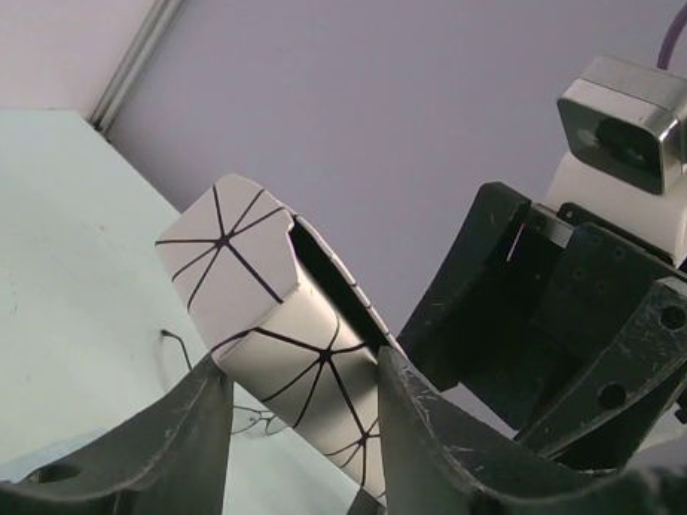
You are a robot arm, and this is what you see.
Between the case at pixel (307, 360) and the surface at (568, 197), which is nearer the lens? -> The case at pixel (307, 360)
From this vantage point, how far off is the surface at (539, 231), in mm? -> Approximately 255 mm
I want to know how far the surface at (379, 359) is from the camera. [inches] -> Approximately 5.2 in
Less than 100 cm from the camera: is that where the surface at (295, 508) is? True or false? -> True
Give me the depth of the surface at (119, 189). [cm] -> Approximately 83.5 cm
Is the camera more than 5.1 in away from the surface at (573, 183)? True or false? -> True
